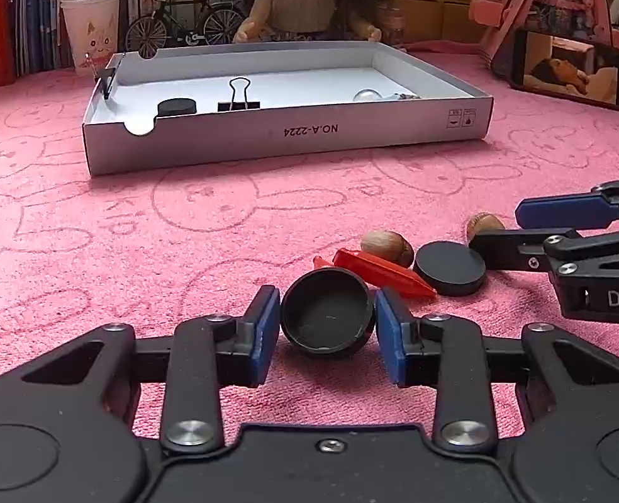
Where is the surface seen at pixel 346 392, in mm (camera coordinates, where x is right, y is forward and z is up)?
(12, 158, -49)

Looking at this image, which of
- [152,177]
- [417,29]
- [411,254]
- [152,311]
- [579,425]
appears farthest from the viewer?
[417,29]

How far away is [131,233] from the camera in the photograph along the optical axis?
0.227 metres

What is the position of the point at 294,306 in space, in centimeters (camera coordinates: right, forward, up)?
(-0.5, 16.1, -1.9)

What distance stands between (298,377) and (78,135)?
279 mm

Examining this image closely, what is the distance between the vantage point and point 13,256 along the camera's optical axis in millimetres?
203

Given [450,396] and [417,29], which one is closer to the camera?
[450,396]

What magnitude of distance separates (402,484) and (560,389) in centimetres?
3.5

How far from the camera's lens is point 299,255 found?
8.65 inches

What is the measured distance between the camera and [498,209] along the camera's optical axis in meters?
0.264

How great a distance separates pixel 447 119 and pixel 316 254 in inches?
6.91

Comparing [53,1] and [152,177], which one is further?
[53,1]

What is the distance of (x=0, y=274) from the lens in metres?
0.192

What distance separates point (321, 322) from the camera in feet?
0.528

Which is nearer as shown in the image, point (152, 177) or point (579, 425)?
point (579, 425)

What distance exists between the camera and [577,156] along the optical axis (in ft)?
1.103

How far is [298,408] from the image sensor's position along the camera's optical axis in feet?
0.498

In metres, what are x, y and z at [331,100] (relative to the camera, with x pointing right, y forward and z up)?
(0.020, 0.410, 0.136)

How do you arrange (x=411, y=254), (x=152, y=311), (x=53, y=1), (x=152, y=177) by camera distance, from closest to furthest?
(x=152, y=311) < (x=411, y=254) < (x=152, y=177) < (x=53, y=1)

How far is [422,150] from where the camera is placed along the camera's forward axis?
330 millimetres

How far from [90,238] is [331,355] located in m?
0.141

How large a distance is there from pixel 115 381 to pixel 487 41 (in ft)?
2.114

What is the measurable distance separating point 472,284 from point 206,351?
139 millimetres
